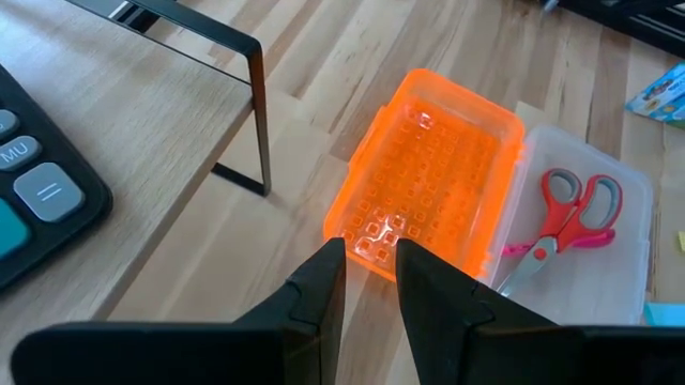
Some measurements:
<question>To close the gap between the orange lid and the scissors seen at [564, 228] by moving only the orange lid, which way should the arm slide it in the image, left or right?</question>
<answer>right</answer>
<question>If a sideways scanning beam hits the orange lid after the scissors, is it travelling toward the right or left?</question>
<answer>left</answer>
